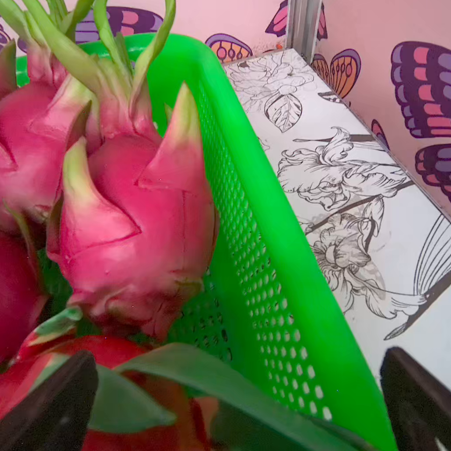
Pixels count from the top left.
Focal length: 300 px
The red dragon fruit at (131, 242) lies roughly 9.5 cm from the fingertips.
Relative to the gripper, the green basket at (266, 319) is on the right.
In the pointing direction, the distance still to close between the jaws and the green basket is 6.4 cm.
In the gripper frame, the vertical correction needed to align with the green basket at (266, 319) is 4.9 cm down.
